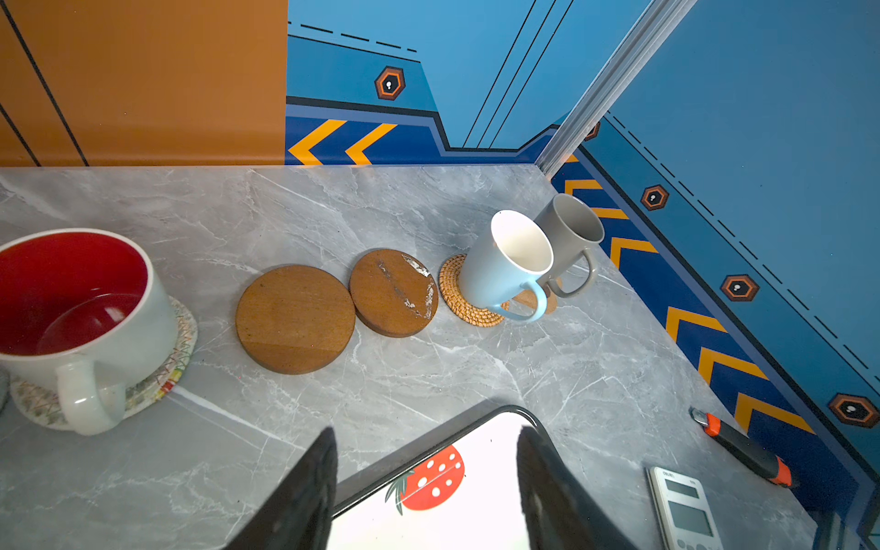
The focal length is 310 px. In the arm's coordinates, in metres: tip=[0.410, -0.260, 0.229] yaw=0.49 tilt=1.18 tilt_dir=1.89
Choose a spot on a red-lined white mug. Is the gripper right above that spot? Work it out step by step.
Red-lined white mug: at (87, 312)
Going straight down, the gripper lands at: (325, 503)
Error right in the image ≈ -0.205 m
Error up in the image ≈ 0.108 m
Image right, in the arm's axes = (cos(yaw), sin(yaw)) = (cos(0.49), sin(0.49)) = (0.882, 0.471)
Image up, in the arm's axes = (-sin(yaw), cos(yaw)) = (-0.471, 0.882)
Move = error right × image right + error up × image up = -0.205 × (0.882, 0.471) + 0.108 × (-0.471, 0.882) = (-0.232, -0.001) m
Goal = tip + move = (0.410, -0.260) + (-0.232, -0.001) = (0.178, -0.261) m
Length of the move = √((-0.232)² + (-0.001)²) = 0.232 m
Lined up (within 0.02 m)? 0.232 ≥ 0.02, so no
